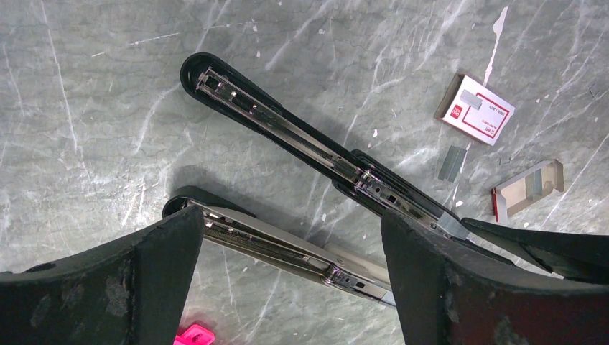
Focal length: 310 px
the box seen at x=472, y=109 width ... 3.8cm
